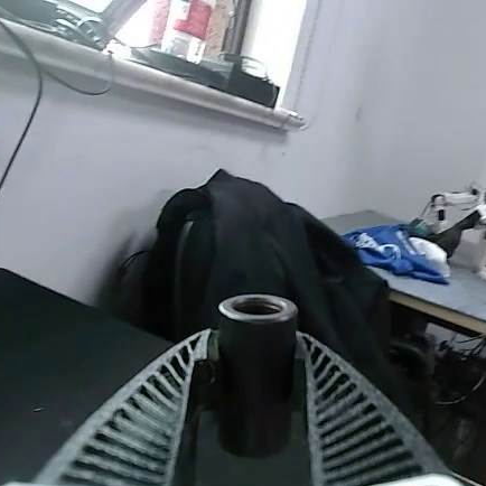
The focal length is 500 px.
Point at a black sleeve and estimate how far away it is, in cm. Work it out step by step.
Pixel: (254, 385)
Edges: (250, 456), (259, 295)
Span in pixels = sqrt((259 - 250)^2 + (456 - 295)^2) = 161 px
Real span ≈ 4.3 cm
Depth = focal length * real span / span in pixels = 500 * 4.3 / 161 = 13.4 cm
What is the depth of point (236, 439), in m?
0.133
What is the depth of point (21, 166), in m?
0.585
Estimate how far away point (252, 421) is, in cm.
13.1
